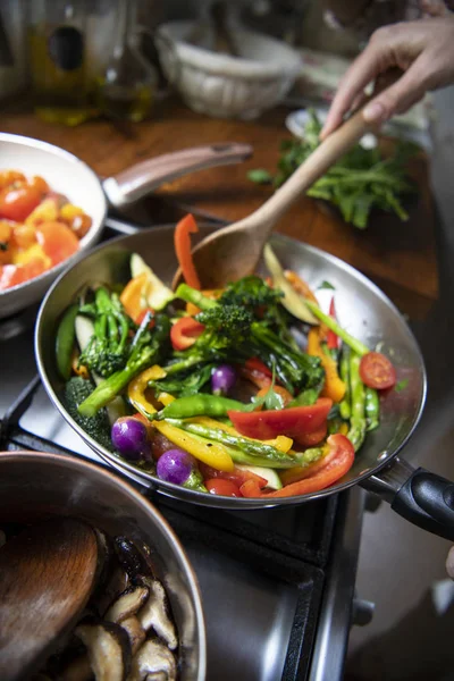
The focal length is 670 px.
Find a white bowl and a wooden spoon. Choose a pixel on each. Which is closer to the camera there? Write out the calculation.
White bowl: at (227, 72), depth: about 76.1 cm
Wooden spoon: at (259, 224), depth: about 52.6 cm
Depths: 52.6 < 76.1
Closer: wooden spoon
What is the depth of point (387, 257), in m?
0.65
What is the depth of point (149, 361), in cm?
45.8
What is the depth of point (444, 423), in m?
0.58
